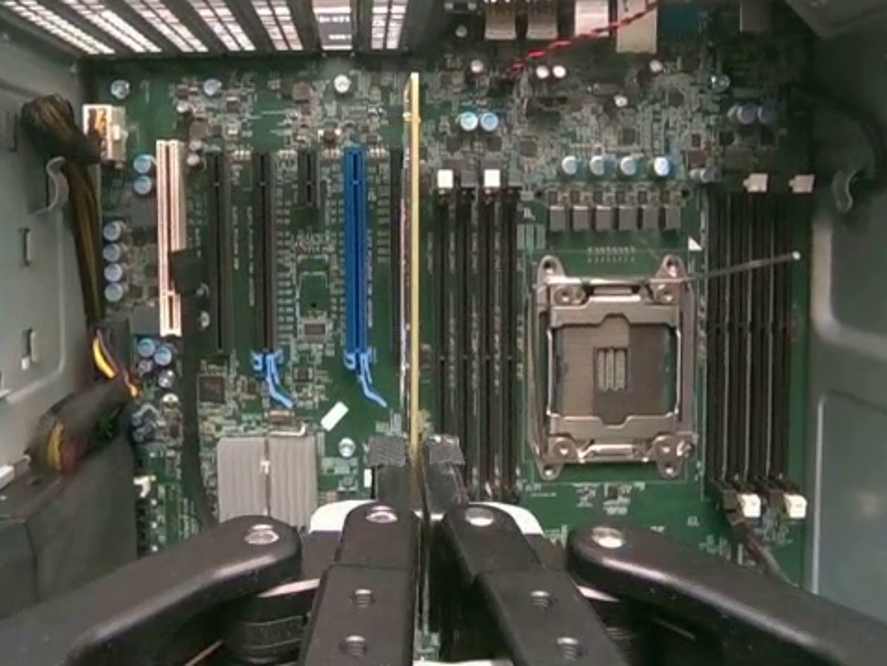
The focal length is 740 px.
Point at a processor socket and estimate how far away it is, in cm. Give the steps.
Location: (610, 372)
Opposite edges: (611, 279), (611, 462)
Apparent size = 462 - 279 = 183 px
True size ~ 8.3 cm
Distance from the camera = focal length * true size / apparent size = 740 * 8.3 / 183 = 33.6 cm
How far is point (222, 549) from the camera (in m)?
0.097
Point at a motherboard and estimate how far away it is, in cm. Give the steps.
Location: (506, 252)
Opposite edges: (107, 280), (806, 292)
Apparent size = sqrt((806 - 107)**2 + (292 - 280)**2) = 699 px
True size ~ 31.7 cm
Distance from the camera = focal length * true size / apparent size = 740 * 31.7 / 699 = 33.6 cm
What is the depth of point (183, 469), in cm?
33.6
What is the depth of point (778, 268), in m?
0.329
